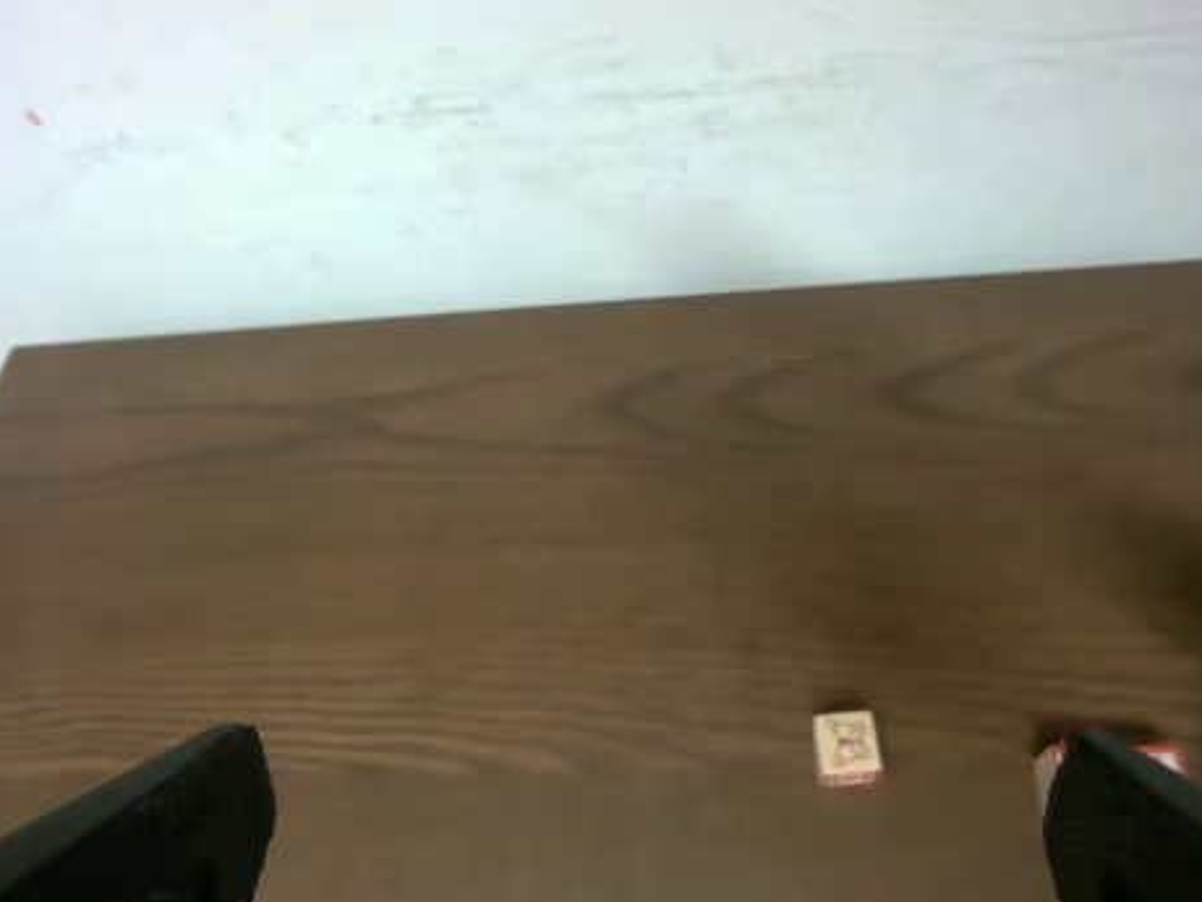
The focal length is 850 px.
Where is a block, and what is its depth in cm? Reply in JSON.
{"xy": [845, 730], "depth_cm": 43.9}
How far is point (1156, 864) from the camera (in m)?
0.075
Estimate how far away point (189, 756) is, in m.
0.082
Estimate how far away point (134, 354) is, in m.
0.694
